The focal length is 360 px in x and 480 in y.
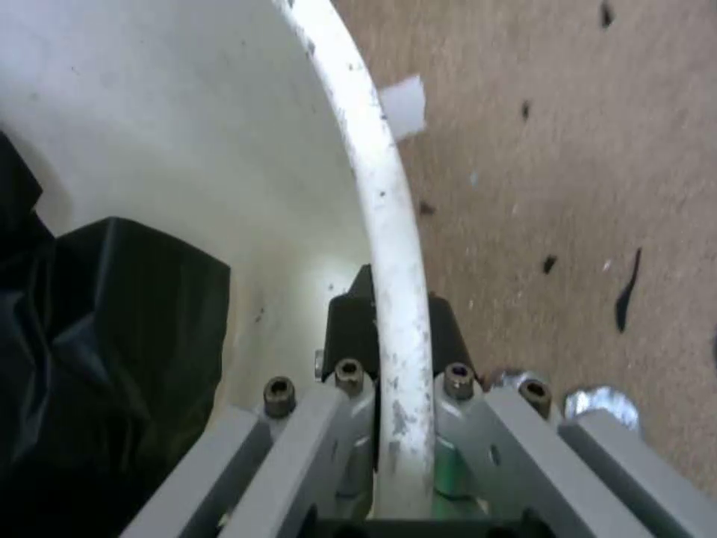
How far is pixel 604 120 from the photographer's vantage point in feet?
1.084

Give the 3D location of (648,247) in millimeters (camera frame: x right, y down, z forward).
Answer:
(245, -14, 299)

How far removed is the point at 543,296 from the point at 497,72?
0.592 feet

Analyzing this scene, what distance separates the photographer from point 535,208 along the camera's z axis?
0.334 metres

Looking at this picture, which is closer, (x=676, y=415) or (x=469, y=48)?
(x=676, y=415)

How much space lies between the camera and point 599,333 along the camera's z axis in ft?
0.984

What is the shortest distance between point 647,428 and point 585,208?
142 mm

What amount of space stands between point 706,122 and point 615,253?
113 millimetres

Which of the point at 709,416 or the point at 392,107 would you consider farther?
the point at 392,107

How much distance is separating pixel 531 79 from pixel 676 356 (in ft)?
0.734

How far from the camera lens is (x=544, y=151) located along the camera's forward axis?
1.122 ft

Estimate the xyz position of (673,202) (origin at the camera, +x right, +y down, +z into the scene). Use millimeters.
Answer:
(266, -43, 300)

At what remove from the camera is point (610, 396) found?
0.291m

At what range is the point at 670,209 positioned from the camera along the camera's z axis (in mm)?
299

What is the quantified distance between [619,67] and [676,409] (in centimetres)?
23.2

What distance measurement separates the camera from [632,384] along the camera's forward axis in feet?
0.942

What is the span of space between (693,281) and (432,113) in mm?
251

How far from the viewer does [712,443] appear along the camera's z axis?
267mm

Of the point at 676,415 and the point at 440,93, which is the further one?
the point at 440,93

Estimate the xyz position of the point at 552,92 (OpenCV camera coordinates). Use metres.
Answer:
(0.192, -0.131, 0.351)

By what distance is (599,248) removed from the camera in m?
0.311
